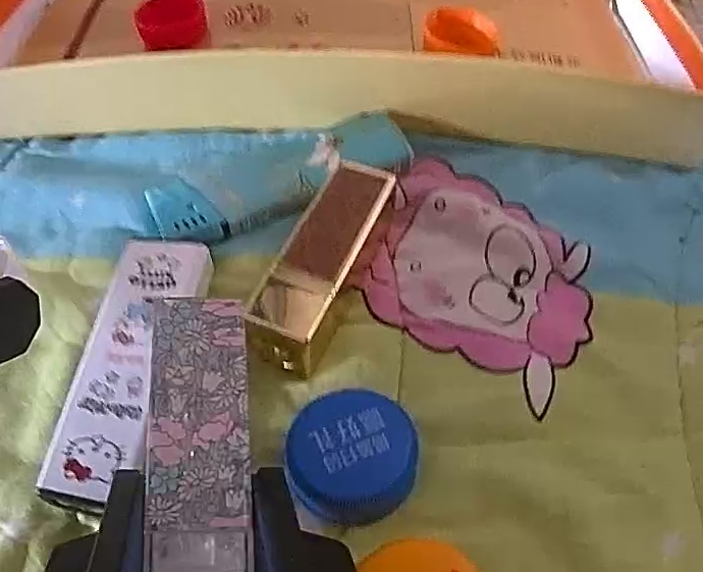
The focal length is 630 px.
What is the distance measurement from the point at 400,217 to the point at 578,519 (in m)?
0.100

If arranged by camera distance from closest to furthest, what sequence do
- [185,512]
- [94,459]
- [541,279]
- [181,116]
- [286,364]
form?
[185,512]
[94,459]
[286,364]
[541,279]
[181,116]

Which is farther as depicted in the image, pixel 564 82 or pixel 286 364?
pixel 564 82

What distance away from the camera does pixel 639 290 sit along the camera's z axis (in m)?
0.177

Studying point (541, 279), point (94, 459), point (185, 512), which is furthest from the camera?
point (541, 279)

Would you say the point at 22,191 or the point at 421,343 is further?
the point at 22,191

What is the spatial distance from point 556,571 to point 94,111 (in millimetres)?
206

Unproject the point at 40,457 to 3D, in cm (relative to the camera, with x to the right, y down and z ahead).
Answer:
(-7.8, 4.4, 14.2)

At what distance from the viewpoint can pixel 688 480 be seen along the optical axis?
5.58 inches

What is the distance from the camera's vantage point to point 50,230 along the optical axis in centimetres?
18.6

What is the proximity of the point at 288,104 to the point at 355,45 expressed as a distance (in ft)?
0.201

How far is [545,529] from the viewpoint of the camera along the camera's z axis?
134 mm

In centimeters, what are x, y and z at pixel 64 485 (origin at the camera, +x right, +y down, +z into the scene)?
(-6.5, 4.6, 12.8)

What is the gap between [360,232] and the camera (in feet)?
0.543

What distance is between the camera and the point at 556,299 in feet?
0.570

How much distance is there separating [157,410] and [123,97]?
13.3 centimetres

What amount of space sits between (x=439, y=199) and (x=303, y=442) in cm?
9.0

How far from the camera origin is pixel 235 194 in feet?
0.608

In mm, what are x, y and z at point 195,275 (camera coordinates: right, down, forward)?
(-42, -3, 166)

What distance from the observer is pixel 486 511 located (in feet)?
0.449

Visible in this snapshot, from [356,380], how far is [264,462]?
0.031m

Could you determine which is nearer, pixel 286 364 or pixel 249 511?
pixel 249 511

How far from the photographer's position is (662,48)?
23.6 centimetres
